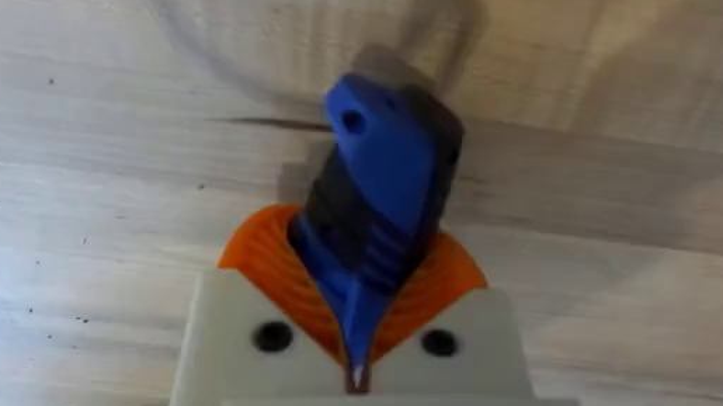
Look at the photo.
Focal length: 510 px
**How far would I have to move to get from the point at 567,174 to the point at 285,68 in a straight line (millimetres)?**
115 millimetres.

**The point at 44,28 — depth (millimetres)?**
173 millimetres.

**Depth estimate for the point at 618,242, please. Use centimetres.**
22.1 centimetres.

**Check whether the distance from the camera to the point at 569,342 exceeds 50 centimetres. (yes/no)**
No.

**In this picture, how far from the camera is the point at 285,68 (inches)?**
7.1 inches.

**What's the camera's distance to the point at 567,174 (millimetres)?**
203 millimetres.

